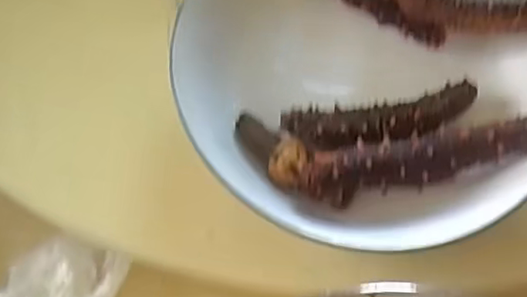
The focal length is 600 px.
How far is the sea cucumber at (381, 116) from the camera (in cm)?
28.1
